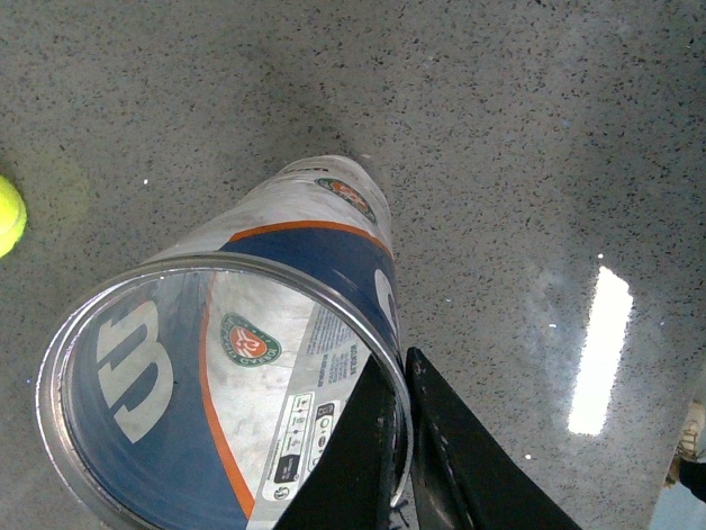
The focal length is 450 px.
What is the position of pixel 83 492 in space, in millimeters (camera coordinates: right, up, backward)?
(-57, -48, -93)

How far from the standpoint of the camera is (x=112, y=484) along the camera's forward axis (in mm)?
98

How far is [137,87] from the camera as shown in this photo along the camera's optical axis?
0.278 meters

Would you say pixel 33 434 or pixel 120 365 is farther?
pixel 33 434

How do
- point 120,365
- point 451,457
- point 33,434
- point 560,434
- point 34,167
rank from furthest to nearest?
point 33,434, point 560,434, point 34,167, point 120,365, point 451,457

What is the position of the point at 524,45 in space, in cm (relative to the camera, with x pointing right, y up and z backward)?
(9.6, 12.2, -25.1)

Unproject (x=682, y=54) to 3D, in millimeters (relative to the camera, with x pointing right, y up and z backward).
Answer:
(179, 114, -245)

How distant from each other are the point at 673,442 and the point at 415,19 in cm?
35.1

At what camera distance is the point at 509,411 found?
340 mm

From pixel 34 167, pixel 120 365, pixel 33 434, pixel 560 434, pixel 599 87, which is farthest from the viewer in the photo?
pixel 33 434

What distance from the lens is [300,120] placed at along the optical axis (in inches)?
10.97

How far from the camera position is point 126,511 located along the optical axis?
0.316 feet

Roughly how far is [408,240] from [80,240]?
235 millimetres

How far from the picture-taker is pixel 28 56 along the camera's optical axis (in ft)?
0.911

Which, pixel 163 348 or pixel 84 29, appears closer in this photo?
pixel 163 348

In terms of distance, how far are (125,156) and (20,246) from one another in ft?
0.393

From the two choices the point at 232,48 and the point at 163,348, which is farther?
the point at 232,48

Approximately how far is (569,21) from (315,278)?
0.245m

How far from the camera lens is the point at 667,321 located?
30.1cm

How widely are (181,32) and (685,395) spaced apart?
1.360 feet

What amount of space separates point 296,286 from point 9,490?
21.27 inches

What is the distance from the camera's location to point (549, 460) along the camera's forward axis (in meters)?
0.352

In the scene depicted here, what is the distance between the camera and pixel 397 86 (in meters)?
0.266
